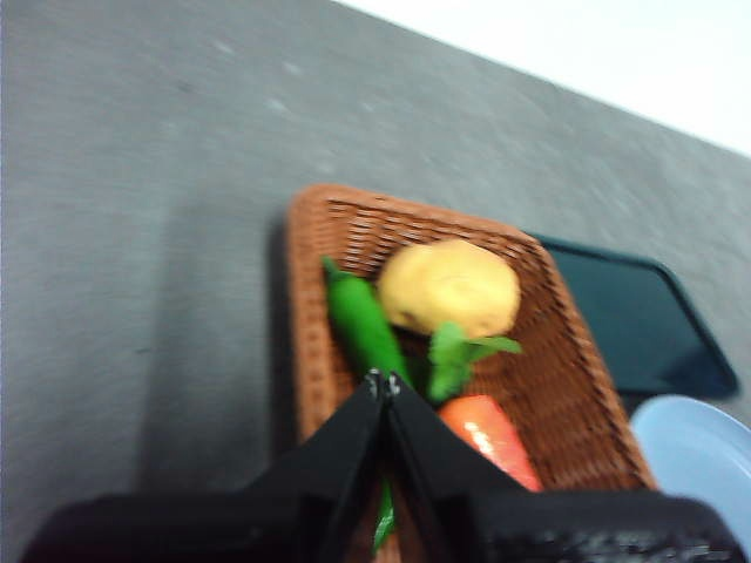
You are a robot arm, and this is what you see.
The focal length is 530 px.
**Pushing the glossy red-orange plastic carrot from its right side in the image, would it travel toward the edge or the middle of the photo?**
the middle

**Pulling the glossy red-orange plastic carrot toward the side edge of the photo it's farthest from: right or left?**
left

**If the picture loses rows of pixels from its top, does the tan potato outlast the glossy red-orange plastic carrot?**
no

